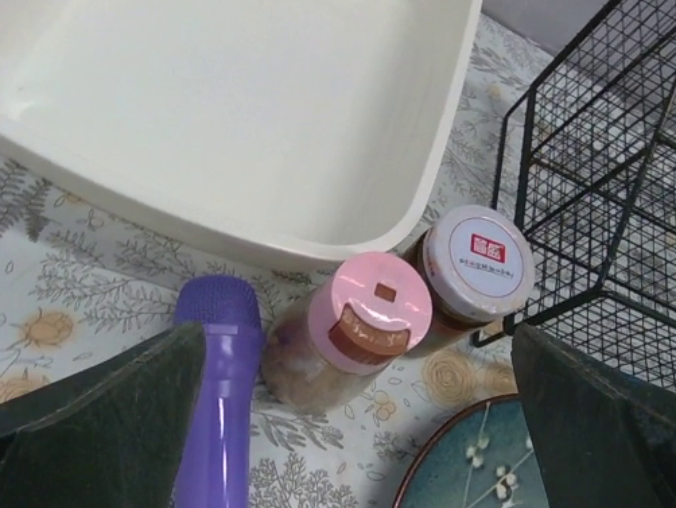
Measured from the camera, the point at (x=655, y=361) is 40.4 centimeters away.
From the viewpoint of this photo, the point at (x=636, y=501) is 8.0 centimeters away.
Going straight from the point at (x=104, y=100) to the point at (x=86, y=177) covers 12.7 centimeters.
The z-distance from the camera to the point at (x=14, y=306) is 27.4 centimeters.
The camera sees the point at (x=85, y=28) at a depth of 35.3 centimeters.
